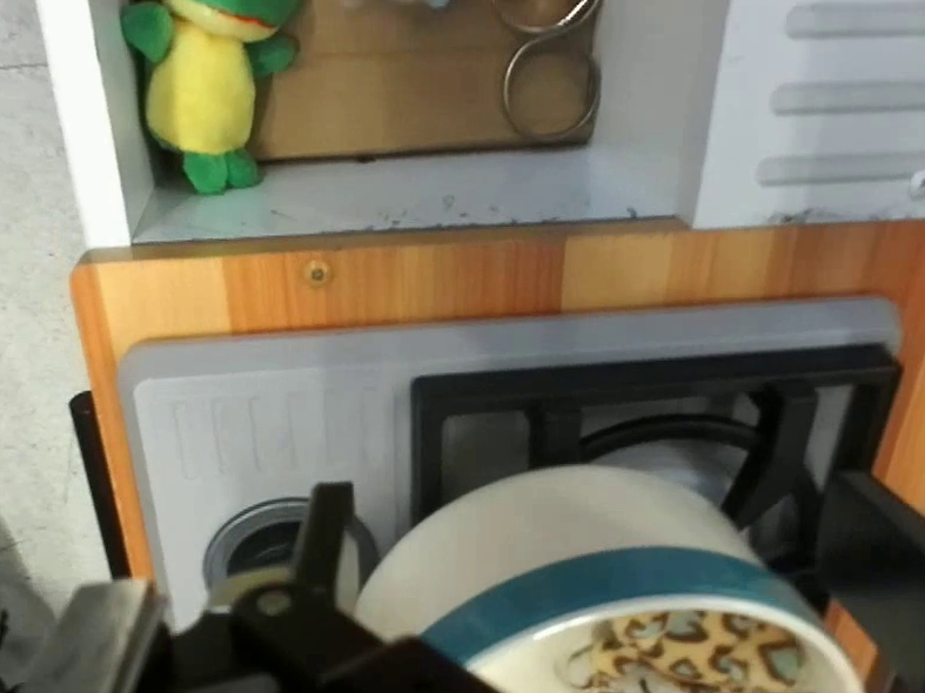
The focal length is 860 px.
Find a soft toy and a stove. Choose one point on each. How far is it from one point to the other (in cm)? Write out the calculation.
Soft toy: at (208, 45), depth ≈ 22.9 cm
Stove: at (725, 397), depth ≈ 23.5 cm
Offset in the image plane ≈ 16.8 cm
Depth offset = 23.5 − 22.9 = 0.6 cm
Total distance = √(offset in the image plane² + depth offset²) = √(16.8² + 0.6²) = 16.8 cm
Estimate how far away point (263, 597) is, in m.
0.11
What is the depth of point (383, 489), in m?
0.23
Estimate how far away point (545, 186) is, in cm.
26.2
